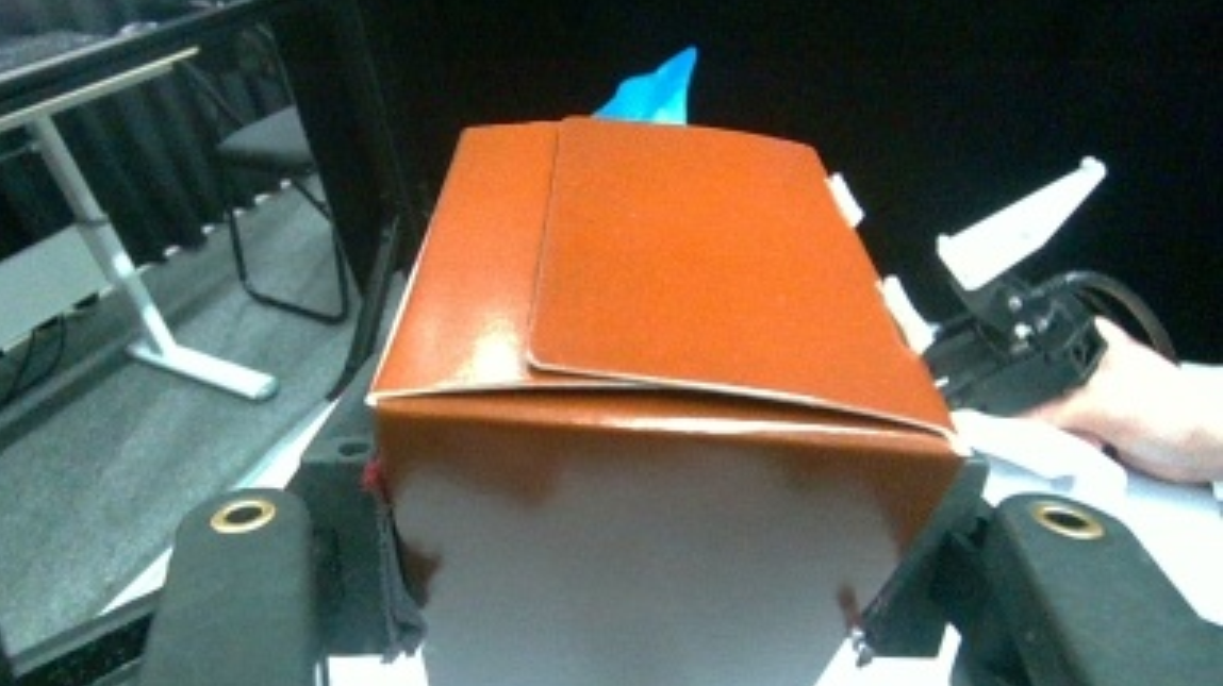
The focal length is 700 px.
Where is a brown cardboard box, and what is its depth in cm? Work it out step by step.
Location: (665, 438)
Opposite edges: (382, 437), (950, 430)
Size in the image = √((950 − 382)² + (437 − 430)²) = 568 px
Actual size ≈ 5.3 cm
Depth = focal length × actual size / size in the image = 700 × 5.3 / 568 = 6.5 cm
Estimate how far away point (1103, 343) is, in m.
0.367
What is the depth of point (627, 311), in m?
0.073
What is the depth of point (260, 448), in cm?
147.0
